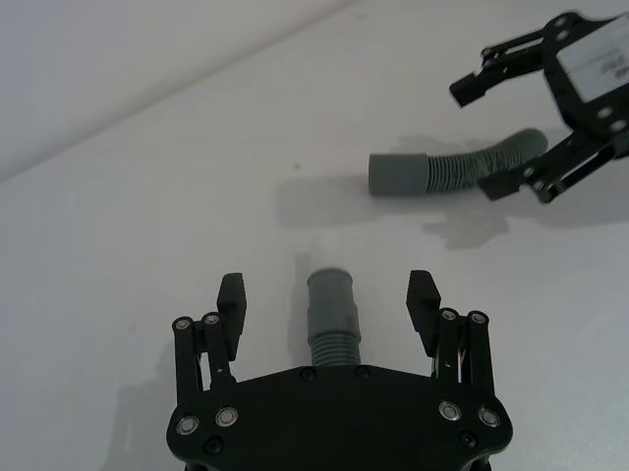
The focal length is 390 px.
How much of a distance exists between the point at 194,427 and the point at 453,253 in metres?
0.222

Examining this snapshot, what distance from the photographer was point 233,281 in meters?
0.164

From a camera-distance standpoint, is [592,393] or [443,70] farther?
[443,70]

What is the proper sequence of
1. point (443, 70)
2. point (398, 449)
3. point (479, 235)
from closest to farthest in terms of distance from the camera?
point (398, 449) → point (479, 235) → point (443, 70)

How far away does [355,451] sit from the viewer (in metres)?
0.090

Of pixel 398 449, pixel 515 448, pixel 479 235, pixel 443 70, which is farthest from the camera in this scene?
pixel 443 70

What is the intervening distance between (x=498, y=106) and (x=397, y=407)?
1.163 ft

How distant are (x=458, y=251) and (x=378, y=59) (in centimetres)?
26.7

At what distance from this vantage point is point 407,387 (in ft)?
0.350

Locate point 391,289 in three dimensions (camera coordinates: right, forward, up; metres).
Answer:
(0.052, 0.257, -0.035)

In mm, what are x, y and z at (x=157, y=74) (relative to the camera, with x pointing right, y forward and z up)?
(-159, 391, 166)

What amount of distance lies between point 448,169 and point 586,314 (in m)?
0.129

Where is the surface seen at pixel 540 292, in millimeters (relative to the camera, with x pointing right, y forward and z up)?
(148, 251, -37)

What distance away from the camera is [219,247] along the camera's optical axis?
0.285 m

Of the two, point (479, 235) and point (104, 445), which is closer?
point (104, 445)

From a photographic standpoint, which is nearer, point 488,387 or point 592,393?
point 488,387

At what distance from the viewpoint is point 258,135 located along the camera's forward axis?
0.367 metres

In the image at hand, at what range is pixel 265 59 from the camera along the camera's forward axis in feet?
1.446

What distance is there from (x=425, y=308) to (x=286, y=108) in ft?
0.973

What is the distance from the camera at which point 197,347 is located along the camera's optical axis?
0.463ft

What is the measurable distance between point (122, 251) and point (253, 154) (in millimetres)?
139

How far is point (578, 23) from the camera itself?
191 mm

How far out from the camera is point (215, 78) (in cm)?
41.9
